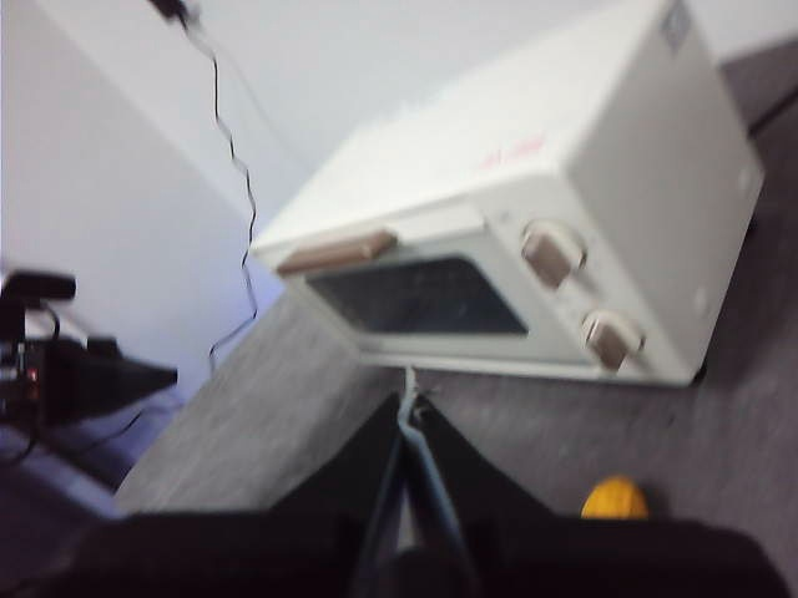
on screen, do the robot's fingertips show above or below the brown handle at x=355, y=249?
below
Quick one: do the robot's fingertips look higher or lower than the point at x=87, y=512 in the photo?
higher
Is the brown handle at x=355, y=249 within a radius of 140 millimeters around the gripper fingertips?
no
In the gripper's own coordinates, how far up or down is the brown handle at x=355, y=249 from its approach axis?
down: 32 millimeters
